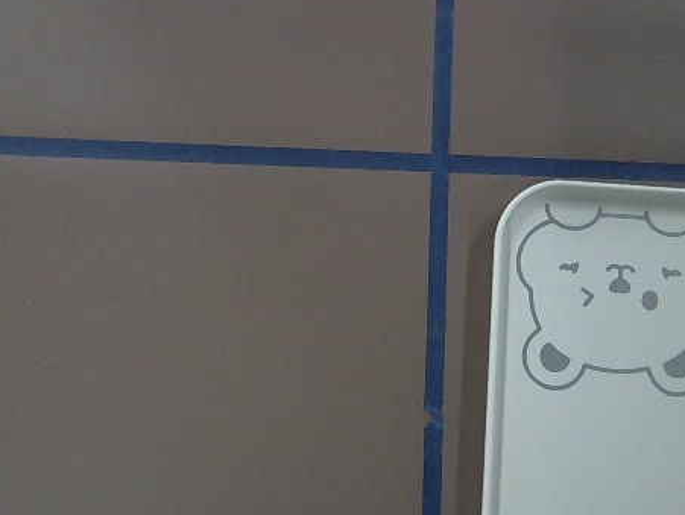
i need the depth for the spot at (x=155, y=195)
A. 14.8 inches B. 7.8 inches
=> A
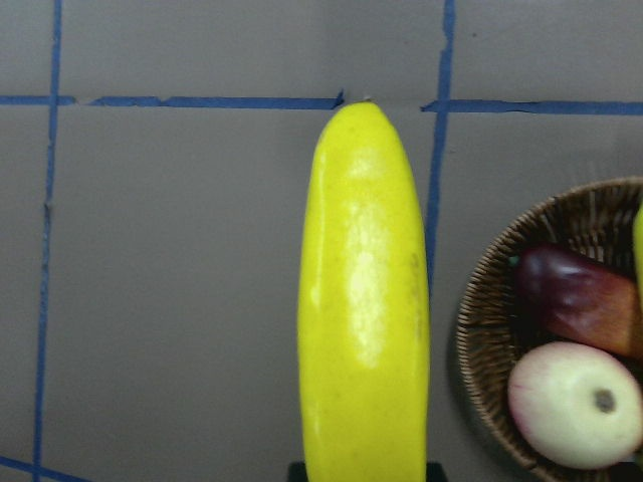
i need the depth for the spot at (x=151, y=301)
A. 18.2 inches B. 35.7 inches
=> A
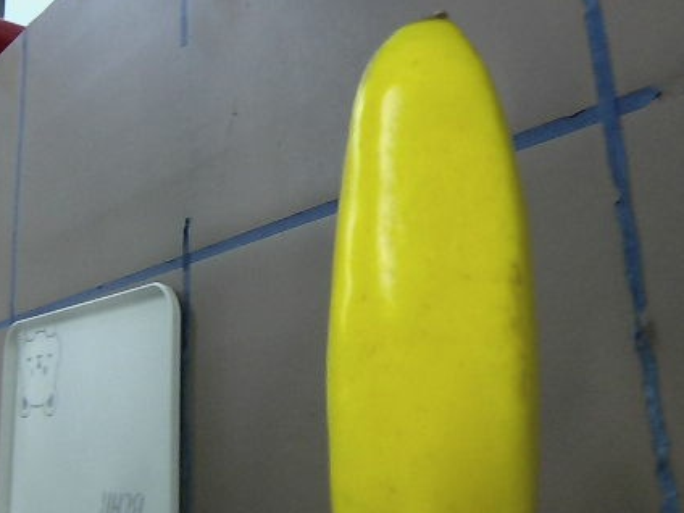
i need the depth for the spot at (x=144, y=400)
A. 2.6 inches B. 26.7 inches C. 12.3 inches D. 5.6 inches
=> B
